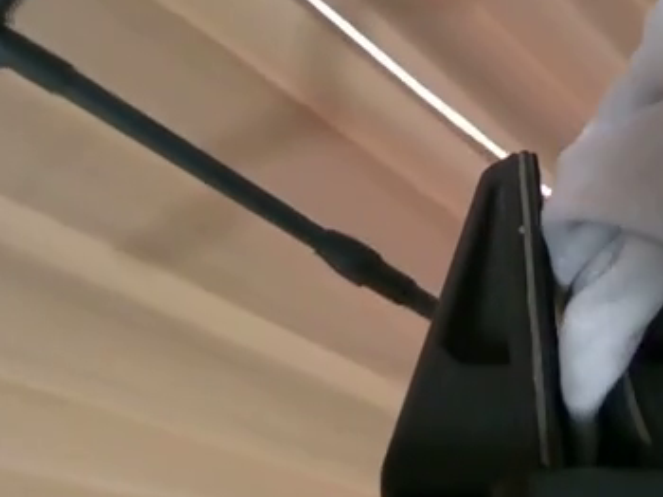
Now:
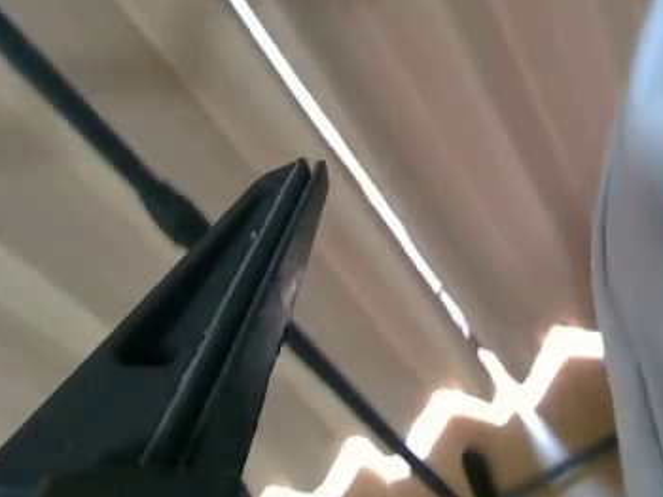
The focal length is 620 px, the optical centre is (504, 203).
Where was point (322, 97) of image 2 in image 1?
[454, 101]
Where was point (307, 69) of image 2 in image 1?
[432, 78]
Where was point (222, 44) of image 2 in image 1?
[350, 79]
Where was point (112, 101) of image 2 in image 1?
[275, 158]
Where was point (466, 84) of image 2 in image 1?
[591, 45]
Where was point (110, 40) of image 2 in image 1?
[258, 105]
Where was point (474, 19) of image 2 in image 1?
out of view
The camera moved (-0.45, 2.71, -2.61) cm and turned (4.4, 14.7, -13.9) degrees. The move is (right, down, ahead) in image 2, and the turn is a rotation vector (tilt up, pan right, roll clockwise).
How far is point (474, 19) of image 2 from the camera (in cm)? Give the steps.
Match in image 1: out of view, so can't triangulate
Depth ≈ 76.0 cm
